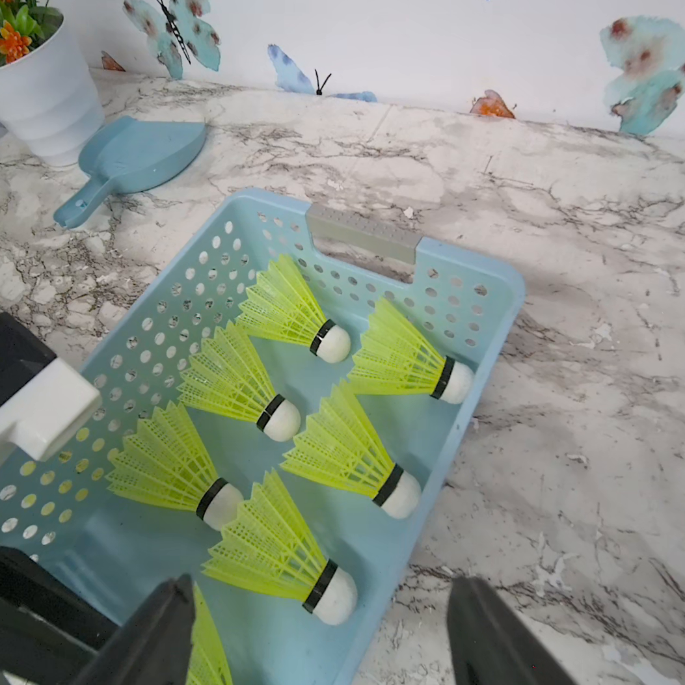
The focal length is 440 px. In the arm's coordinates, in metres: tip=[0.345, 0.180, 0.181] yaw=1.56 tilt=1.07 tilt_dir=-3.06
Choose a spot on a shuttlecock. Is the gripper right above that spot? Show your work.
Shuttlecock: at (268, 559)
Going straight down, the gripper lands at: (363, 650)
Gap right in the picture ~ -0.049 m
Gap up in the picture ~ 0.040 m
Picture right, in the arm's axes = (cos(yaw), sin(yaw)) = (cos(1.56), sin(1.56)) = (0.011, 1.000)
Picture up, in the arm's axes = (-sin(yaw), cos(yaw)) = (-1.000, 0.011)
Move = gap right * picture right + gap up * picture up = -0.049 * (0.011, 1.000) + 0.040 * (-1.000, 0.011) = (-0.041, -0.049) m
New position = tip + move = (0.345, 0.180) + (-0.041, -0.049) = (0.304, 0.131) m
Distance to move = sqrt((-0.041)**2 + (-0.049)**2) = 0.064 m
Lined up (within 0.02 m)? 0.064 >= 0.02, so no
